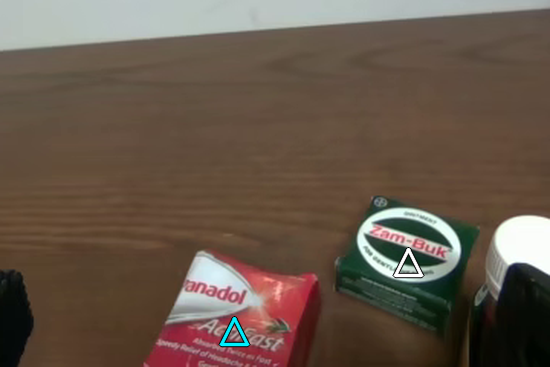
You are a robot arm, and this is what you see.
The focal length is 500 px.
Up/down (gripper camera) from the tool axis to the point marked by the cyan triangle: down
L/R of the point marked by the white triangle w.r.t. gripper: right
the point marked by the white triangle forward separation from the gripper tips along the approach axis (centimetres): 13.4
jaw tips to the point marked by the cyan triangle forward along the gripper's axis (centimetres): 9.3
